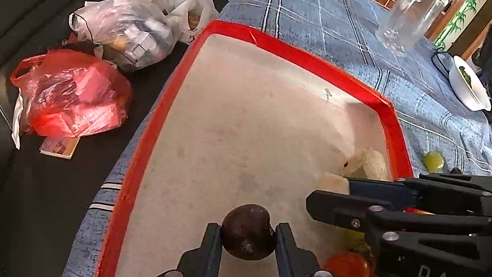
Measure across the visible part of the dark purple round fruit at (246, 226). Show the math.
Real span ≈ 2.7 cm
Edge pixels: (242, 204), (252, 260)
Span in the image = √((252 - 242)² + (260 - 204)²) = 57 px
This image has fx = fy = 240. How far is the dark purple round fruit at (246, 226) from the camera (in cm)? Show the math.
Distance = focal length × real span / span in the image = 240 × 2.7 / 57 = 11.4 cm
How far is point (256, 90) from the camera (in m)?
0.194
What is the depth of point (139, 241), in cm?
12.1
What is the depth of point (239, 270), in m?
0.134
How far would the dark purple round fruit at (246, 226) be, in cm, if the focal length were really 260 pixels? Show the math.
Distance = focal length × real span / span in the image = 260 × 2.7 / 57 = 12.3 cm
